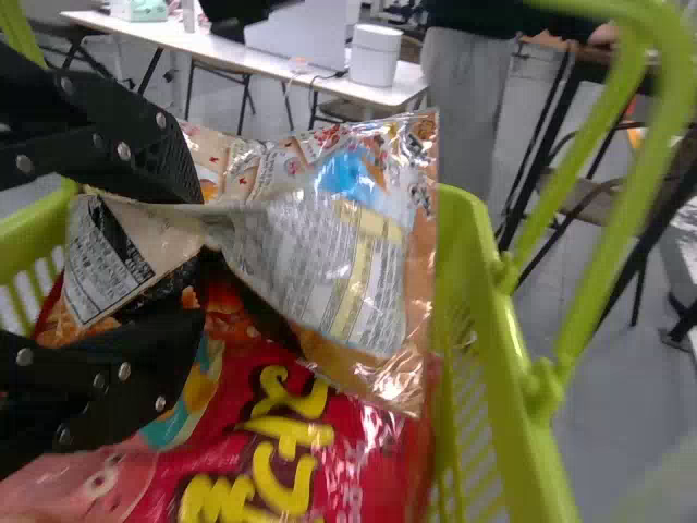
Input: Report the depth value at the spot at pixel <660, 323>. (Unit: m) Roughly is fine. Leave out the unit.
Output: 1.76
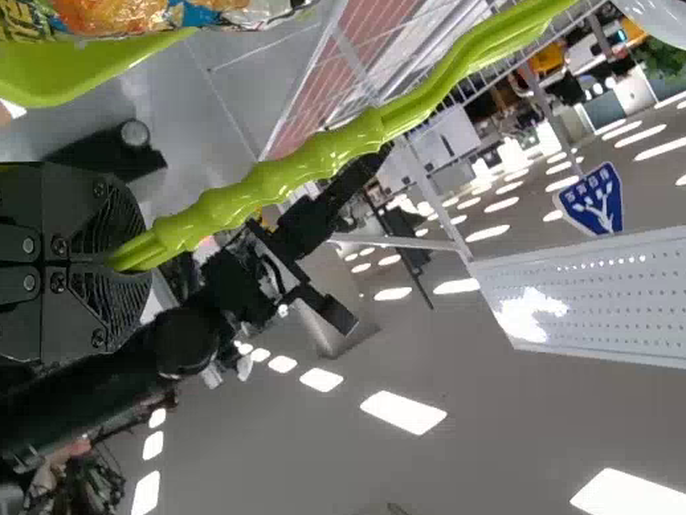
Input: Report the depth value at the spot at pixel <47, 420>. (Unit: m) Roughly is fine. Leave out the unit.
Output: 0.47
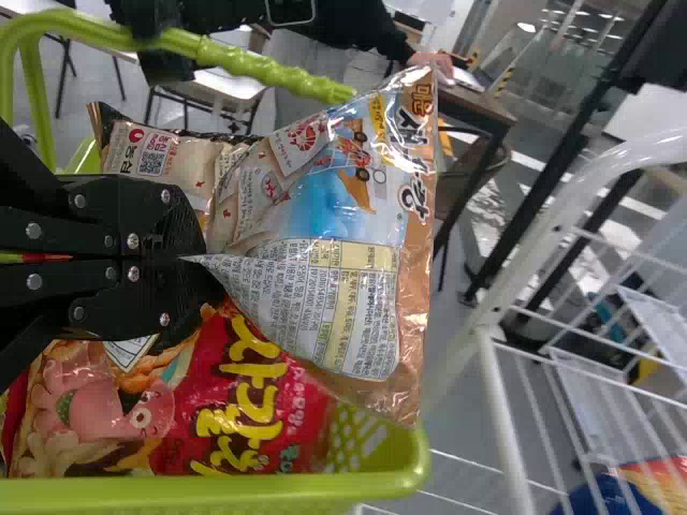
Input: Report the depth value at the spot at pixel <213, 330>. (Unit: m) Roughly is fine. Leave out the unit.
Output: 0.25
